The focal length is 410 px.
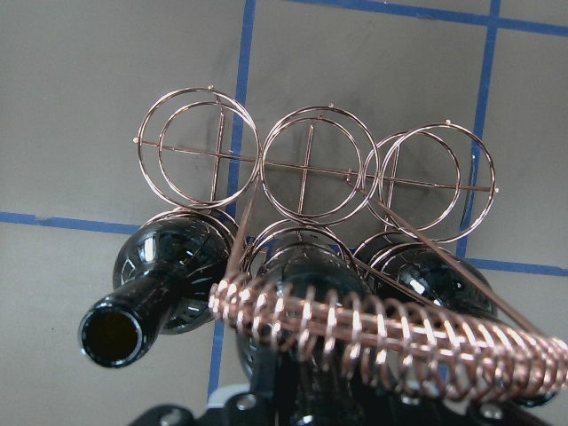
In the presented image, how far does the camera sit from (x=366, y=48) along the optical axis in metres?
0.40

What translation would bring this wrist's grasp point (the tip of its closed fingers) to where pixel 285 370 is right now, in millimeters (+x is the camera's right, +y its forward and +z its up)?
(-12, -28, 8)

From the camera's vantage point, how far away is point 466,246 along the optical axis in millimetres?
422

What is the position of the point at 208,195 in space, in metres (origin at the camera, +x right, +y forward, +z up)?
(-0.081, 0.409, 0.015)

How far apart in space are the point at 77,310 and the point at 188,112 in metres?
0.23

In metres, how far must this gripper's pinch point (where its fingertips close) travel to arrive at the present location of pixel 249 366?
0.04

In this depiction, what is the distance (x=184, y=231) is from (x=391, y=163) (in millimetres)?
238

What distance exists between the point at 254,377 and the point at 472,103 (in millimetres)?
376

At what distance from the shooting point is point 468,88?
40.5cm

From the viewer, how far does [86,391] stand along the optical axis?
42.7 centimetres

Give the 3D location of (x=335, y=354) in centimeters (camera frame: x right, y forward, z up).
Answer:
(1.1, 10.2, -3.6)

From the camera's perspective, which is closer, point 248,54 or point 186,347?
point 248,54

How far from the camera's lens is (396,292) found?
26.7cm

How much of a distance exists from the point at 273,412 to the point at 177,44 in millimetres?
369

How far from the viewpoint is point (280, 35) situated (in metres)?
0.39

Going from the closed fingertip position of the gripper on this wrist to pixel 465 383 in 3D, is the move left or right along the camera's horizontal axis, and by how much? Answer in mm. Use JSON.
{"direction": "right", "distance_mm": 29}

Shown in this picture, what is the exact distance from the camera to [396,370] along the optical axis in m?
0.10

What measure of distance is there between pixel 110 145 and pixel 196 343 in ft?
0.71

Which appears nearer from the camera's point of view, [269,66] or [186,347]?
[269,66]

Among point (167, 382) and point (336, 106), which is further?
point (167, 382)

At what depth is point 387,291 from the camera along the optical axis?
10.86 inches

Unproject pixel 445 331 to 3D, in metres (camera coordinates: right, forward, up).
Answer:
(0.036, 0.093, -0.028)

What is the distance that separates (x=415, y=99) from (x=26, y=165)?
38.8cm

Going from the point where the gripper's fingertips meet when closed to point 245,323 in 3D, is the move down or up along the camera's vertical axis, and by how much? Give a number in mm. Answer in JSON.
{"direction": "up", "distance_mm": 34}

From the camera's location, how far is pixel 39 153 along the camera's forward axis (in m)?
0.40

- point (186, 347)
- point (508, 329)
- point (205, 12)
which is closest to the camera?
point (508, 329)

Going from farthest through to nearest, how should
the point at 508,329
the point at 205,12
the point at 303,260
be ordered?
the point at 205,12 > the point at 303,260 > the point at 508,329
